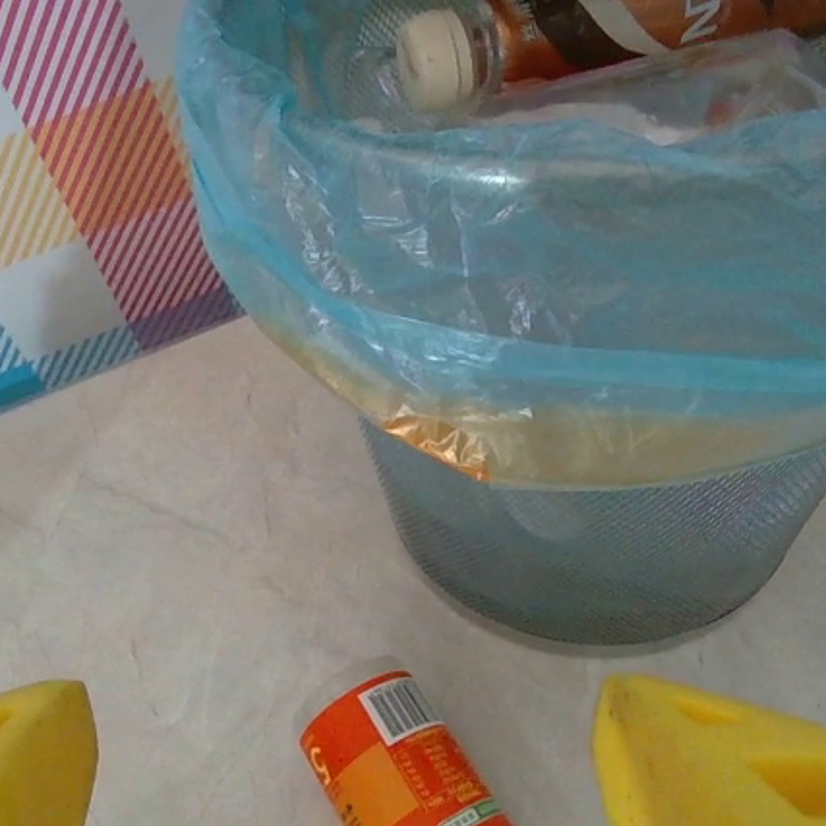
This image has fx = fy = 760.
> how much do we shift the wrist sideways to center the fingers on the bottle at pixel <581, 18>
8.3 cm right
> fingertips to the bottle at pixel <581, 18>, forward component along the tool axis only?
22.4 cm
> Estimate the vertical offset, in the gripper's own frame, from the end-effector axis to the bottle at pixel <581, 18>.
8.6 cm up
